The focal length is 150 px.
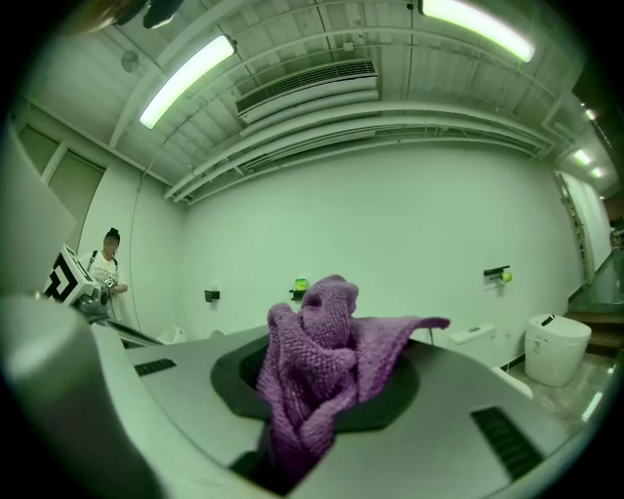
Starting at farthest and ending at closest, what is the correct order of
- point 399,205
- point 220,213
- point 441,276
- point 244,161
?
point 220,213
point 244,161
point 399,205
point 441,276

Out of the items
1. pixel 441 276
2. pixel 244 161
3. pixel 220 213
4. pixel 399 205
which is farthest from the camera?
pixel 220 213

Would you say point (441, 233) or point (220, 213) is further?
point (220, 213)

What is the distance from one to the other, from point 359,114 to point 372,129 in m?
0.22

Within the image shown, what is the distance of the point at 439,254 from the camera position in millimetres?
1064

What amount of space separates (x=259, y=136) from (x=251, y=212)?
863 millimetres

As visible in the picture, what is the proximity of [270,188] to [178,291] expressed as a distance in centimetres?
213.6

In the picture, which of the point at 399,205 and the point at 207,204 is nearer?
the point at 399,205

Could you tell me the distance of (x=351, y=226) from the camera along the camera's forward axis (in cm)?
133.5

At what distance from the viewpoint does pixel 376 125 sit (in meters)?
1.15

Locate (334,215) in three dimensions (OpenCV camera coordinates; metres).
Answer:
(0.207, -0.319, 1.402)

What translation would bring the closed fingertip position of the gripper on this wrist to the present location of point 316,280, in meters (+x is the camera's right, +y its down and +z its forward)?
(0.033, 0.228, 1.204)

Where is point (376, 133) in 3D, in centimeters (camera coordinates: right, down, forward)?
(71.3, -130.6, 134.2)

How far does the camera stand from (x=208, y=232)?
1875mm

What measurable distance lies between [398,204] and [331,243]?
744 millimetres

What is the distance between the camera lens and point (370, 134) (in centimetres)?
133.5

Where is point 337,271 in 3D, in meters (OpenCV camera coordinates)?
(0.213, 0.198, 1.277)

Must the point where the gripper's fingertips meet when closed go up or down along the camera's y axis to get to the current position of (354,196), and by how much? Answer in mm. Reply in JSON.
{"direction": "up", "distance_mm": 572}

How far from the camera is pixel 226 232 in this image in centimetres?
175.6

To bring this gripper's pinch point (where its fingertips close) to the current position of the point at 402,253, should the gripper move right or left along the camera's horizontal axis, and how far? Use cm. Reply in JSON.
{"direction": "right", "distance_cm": 76.8}

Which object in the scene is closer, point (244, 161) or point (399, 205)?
point (399, 205)

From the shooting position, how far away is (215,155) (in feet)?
4.60

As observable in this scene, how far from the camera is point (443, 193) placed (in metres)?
1.15

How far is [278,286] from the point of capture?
1400 mm

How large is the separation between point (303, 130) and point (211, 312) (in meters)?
2.40

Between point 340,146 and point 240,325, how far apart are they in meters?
2.27

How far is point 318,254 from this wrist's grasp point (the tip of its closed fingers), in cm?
125.4
